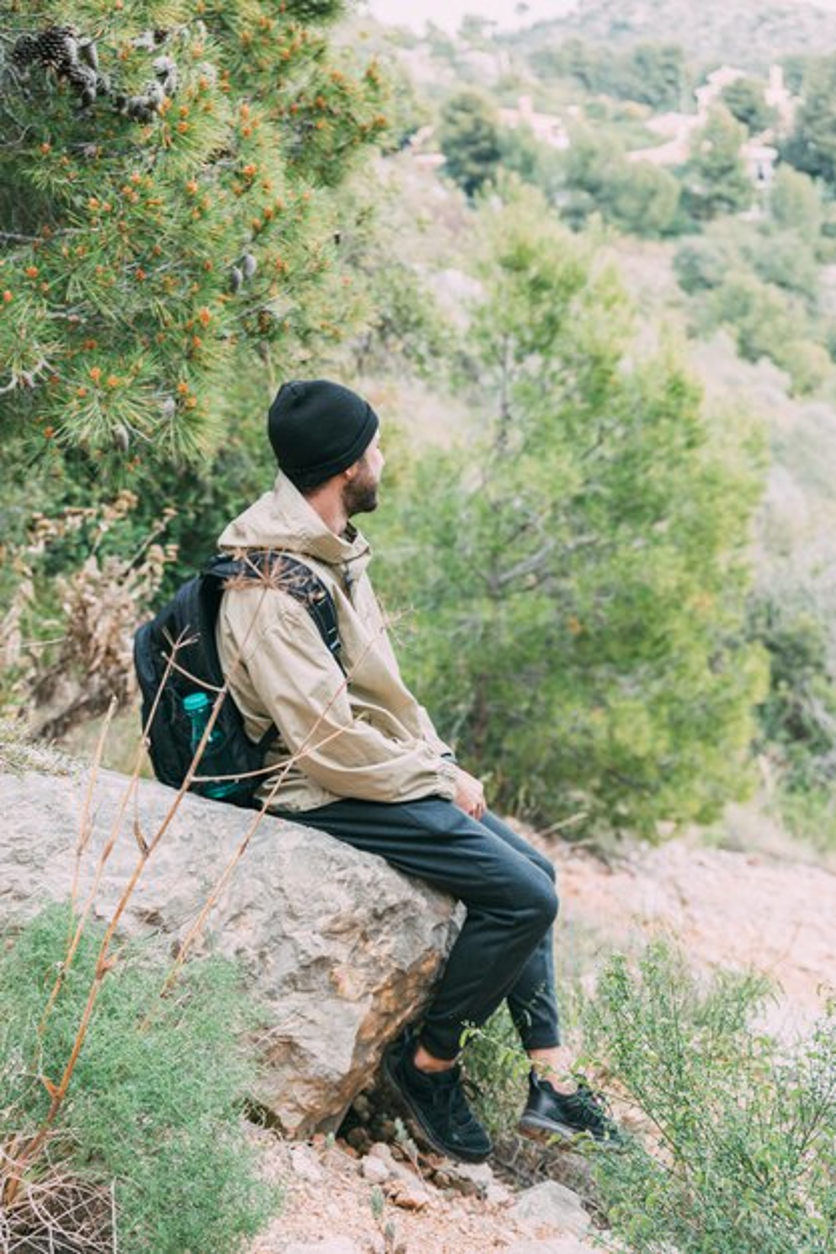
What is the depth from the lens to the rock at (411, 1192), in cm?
321.9
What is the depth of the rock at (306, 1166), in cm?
309.4
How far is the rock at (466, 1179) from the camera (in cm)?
346.3
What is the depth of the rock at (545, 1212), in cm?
335.0
